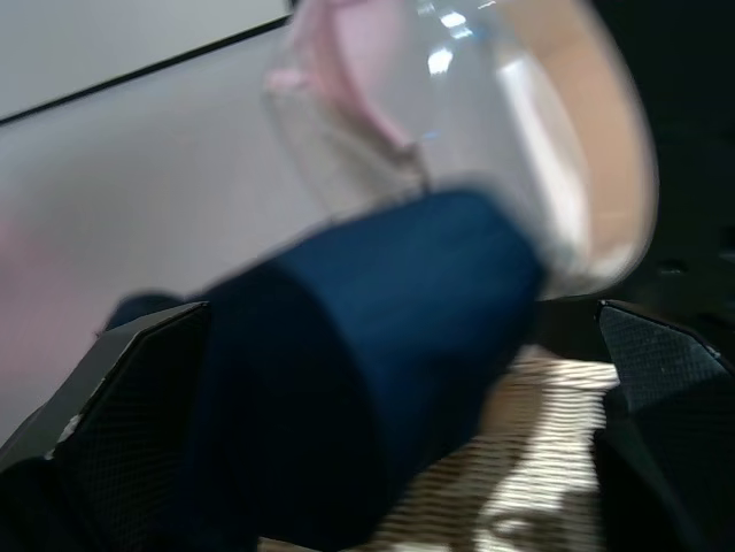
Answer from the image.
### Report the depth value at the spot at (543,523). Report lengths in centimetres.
Approx. 27.6 cm

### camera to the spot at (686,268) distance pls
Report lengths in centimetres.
Approx. 20.1 cm

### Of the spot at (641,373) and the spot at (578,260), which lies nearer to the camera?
The spot at (641,373)

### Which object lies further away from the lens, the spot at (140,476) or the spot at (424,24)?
The spot at (424,24)

